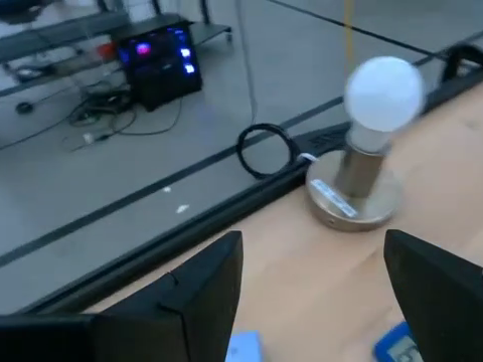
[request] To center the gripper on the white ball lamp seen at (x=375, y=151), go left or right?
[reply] Right
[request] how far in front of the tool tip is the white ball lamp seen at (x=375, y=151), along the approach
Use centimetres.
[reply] Around 17.9cm
